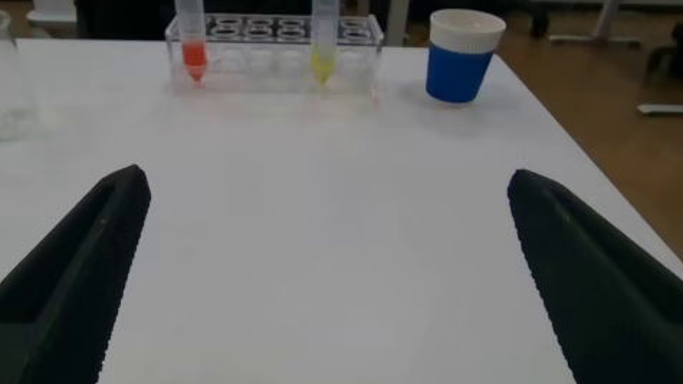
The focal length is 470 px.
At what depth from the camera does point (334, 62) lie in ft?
1.770

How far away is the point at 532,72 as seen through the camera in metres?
2.557

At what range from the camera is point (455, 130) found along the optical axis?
1.678 feet

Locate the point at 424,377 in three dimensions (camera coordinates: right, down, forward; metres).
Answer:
(0.048, 0.109, 0.277)

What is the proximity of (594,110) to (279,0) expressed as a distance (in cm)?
177.3

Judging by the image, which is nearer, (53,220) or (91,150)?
(53,220)

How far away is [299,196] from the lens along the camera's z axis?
0.402 m

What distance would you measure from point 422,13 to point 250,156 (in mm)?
3012

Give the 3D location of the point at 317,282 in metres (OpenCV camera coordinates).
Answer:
(-0.018, 0.063, 0.326)

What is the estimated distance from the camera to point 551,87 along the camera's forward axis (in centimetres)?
243.5

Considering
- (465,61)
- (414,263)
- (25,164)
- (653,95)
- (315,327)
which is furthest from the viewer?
(653,95)

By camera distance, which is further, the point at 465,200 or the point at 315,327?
the point at 465,200

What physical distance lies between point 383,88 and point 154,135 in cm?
27.7

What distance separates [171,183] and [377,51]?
0.273 m

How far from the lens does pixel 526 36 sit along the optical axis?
9.878ft

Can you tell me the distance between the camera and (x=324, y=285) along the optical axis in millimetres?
325

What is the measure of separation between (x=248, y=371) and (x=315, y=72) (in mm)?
377

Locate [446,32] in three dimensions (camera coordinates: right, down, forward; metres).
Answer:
(0.107, -0.165, 0.499)

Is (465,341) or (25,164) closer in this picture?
(465,341)

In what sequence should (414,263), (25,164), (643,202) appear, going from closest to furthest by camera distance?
1. (414,263)
2. (25,164)
3. (643,202)

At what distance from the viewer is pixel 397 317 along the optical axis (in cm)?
30.9

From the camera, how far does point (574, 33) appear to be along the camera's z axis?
10.221ft

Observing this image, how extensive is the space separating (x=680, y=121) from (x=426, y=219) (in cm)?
234.4
